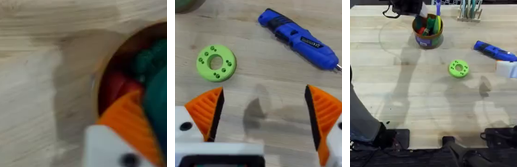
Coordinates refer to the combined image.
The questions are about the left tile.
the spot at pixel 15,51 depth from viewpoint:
31.7cm
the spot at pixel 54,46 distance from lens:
32.4cm
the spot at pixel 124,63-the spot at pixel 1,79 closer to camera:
the spot at pixel 124,63
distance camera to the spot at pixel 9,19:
31.9cm
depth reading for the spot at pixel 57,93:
32.1cm
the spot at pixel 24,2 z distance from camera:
32.2cm
